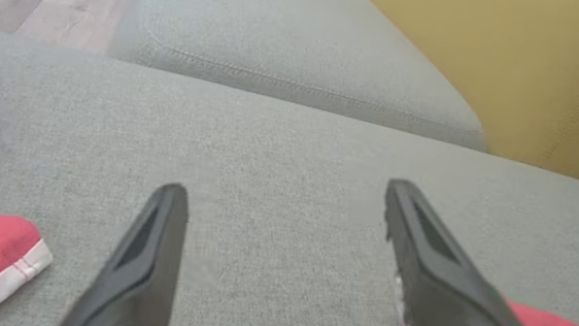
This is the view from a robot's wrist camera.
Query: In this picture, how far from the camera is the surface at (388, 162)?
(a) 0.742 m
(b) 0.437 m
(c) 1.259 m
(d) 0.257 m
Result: (b) 0.437 m
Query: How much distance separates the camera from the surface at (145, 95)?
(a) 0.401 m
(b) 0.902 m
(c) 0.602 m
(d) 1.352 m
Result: (a) 0.401 m
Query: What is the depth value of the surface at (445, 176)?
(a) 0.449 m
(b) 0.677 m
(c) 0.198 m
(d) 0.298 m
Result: (a) 0.449 m
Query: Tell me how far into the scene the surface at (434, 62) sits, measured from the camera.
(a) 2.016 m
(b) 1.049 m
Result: (b) 1.049 m
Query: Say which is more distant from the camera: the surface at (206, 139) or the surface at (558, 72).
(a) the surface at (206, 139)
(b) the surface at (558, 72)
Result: (b) the surface at (558, 72)
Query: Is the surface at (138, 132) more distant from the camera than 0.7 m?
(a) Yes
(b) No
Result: (b) No
